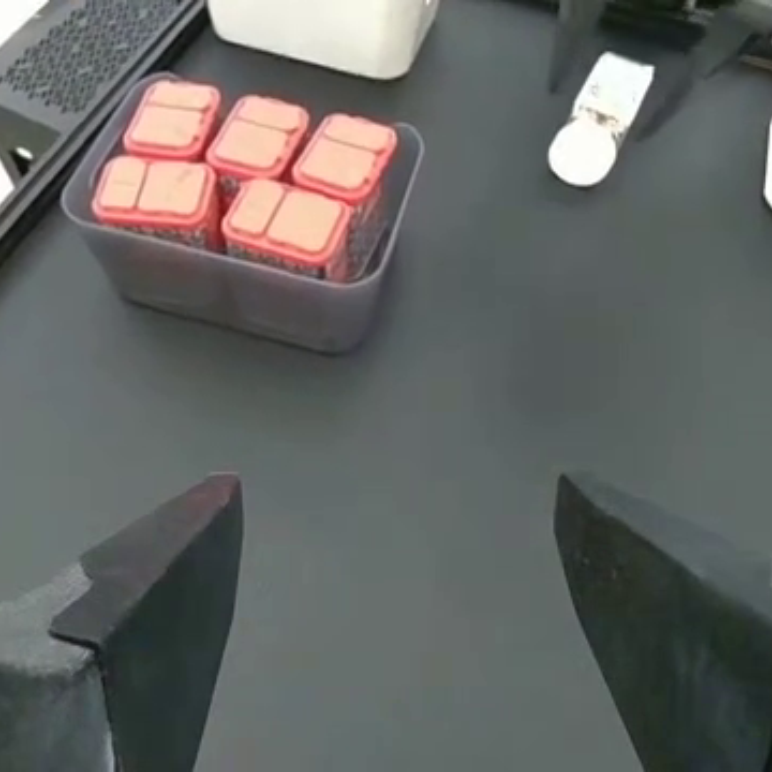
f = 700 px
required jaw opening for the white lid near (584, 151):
50 millimeters.
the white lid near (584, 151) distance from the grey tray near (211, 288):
299 millimeters.
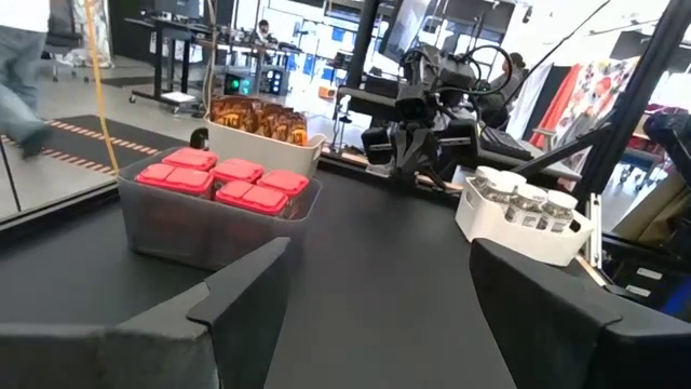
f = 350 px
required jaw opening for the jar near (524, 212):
53 millimeters.
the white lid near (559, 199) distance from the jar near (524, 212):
78 millimeters.
